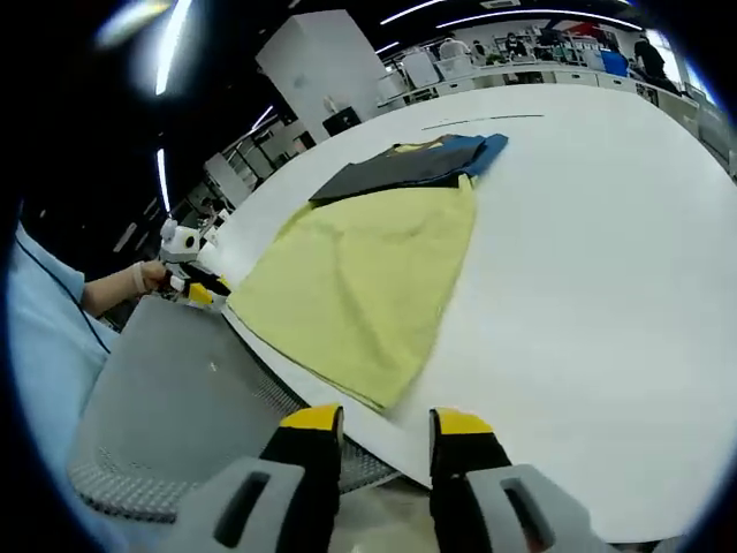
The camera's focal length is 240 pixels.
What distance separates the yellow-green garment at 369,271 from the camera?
21.3 cm

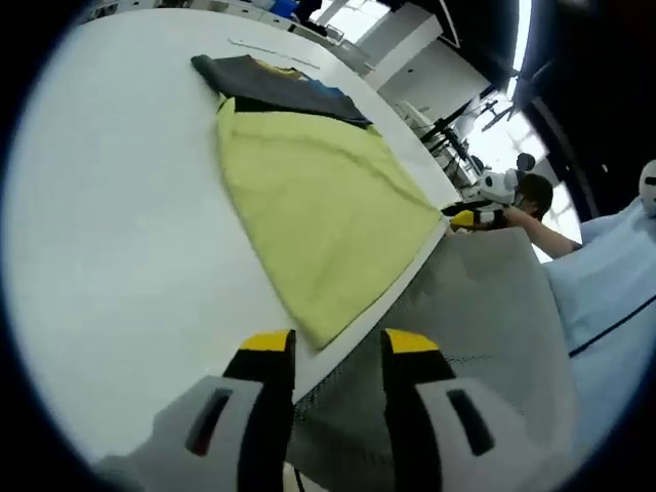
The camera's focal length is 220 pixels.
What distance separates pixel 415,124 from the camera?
207.2 cm

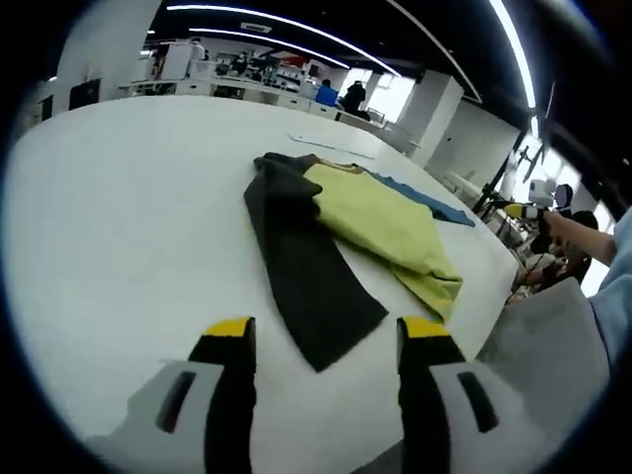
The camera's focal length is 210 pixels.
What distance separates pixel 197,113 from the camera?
46.1 cm

